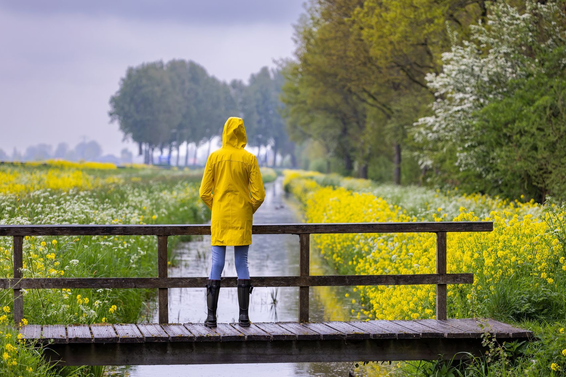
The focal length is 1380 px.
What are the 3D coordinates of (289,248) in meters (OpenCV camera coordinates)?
(0.20, 1.74, 39.78)

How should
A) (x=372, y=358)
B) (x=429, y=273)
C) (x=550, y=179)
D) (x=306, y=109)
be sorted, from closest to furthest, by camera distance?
(x=372, y=358)
(x=429, y=273)
(x=550, y=179)
(x=306, y=109)

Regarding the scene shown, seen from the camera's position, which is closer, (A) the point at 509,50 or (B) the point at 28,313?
(B) the point at 28,313

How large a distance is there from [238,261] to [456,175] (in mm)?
25613

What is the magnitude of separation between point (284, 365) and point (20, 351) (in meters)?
6.66

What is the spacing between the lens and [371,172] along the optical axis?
76.4 metres

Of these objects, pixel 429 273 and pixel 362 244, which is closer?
pixel 429 273

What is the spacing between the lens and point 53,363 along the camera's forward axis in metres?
12.0

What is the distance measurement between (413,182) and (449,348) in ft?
161

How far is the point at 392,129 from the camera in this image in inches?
2130

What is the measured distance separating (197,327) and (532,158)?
19.0 m

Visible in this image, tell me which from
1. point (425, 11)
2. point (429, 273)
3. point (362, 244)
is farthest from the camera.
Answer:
point (425, 11)

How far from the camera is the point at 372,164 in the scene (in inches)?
2982

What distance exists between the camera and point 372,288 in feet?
69.1

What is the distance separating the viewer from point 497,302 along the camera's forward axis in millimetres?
14035

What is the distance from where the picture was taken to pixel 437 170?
4928cm

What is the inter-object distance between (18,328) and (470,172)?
82.9 feet

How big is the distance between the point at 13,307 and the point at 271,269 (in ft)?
57.7

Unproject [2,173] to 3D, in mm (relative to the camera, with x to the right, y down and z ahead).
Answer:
(-7380, -383, 36307)

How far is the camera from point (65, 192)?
27497mm

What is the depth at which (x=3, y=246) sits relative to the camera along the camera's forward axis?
50.8 feet

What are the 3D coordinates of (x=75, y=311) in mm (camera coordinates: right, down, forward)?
(-2263, 1346, 15024)
